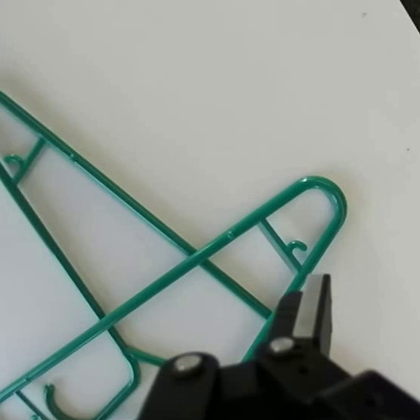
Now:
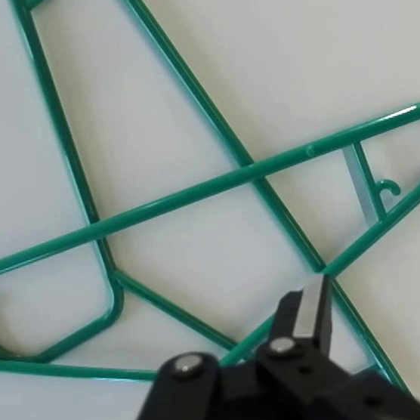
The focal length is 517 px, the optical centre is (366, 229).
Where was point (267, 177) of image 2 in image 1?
[210, 258]
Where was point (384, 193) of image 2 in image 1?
[295, 251]
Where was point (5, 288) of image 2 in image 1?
[59, 375]
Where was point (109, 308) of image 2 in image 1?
[131, 376]
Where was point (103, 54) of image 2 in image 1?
[73, 200]
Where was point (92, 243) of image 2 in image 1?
[105, 332]
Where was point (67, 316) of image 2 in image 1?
[105, 386]
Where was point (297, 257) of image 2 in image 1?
[249, 311]
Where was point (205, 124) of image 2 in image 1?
[155, 231]
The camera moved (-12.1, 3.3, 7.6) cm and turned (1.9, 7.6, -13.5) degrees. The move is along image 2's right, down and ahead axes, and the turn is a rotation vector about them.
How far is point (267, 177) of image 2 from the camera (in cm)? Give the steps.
Match in image 1: (210, 258)
Lens distortion: small
With the camera's turn undone = (210, 258) rotated by (-1.9, -7.6, 13.5) degrees = (127, 229)
Disparity in x = 127 - 267 = -140 px
Pixels from centre = 127 - 366 = -239 px
Depth = (focal length * move right - pixels from centre * move ahead) / disparity = (517 * (-12.1) - (-239) * 7.6) / (-140) = (-6255.7 - (-1816.4)) / (-140) = -4439.3 / (-140) = 31.7 cm
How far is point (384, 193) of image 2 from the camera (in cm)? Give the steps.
Match in image 1: (295, 251)
Lens distortion: small
With the camera's turn undone = (295, 251) rotated by (-1.9, -7.6, 13.5) degrees = (219, 243)
Disparity in x = 219 - 384 = -165 px
Pixels from centre = 219 - 366 = -147 px
Depth = (focal length * move right - pixels from centre * move ahead) / disparity = (517 * (-12.1) - (-147) * 7.6) / (-165) = (-6255.7 - (-1117.2)) / (-165) = -5138.5 / (-165) = 31.1 cm
